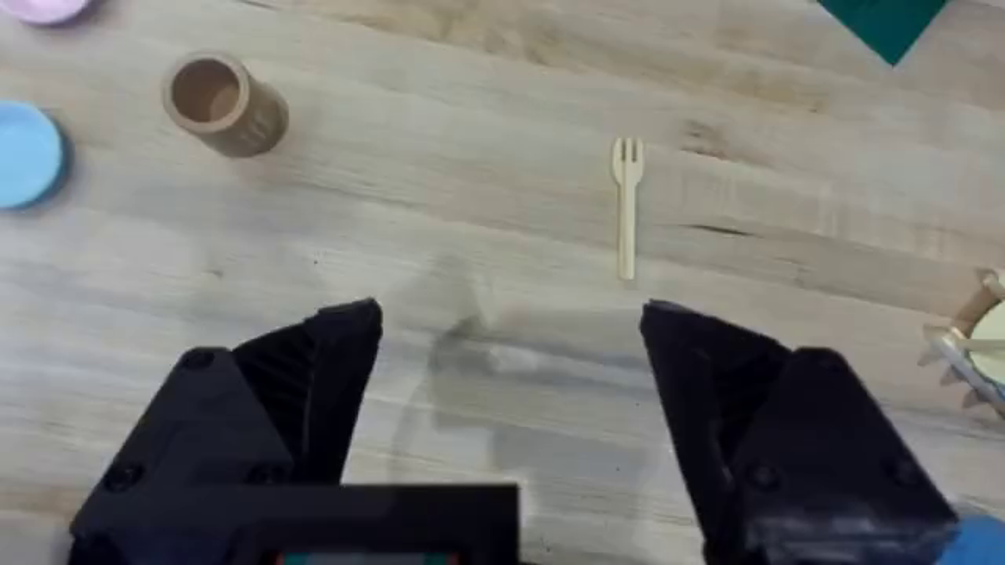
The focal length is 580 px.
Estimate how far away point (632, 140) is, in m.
0.457
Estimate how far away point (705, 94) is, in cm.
46.5
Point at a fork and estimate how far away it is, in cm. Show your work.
Location: (627, 204)
Edge pixels: (627, 138), (627, 280)
Size in the image = 280 - 138 = 142 px
Actual size ≈ 11.3 cm
Distance = focal length × actual size / size in the image = 580 × 11.3 / 142 = 46.2 cm
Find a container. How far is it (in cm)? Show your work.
Location: (225, 107)
Edge pixels: (202, 140), (249, 71)
Size in the image = √((249 - 202)² + (140 - 71)²) = 83 px
Actual size ≈ 5.6 cm
Distance = focal length × actual size / size in the image = 580 × 5.6 / 83 = 39.1 cm
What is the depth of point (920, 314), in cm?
46.4
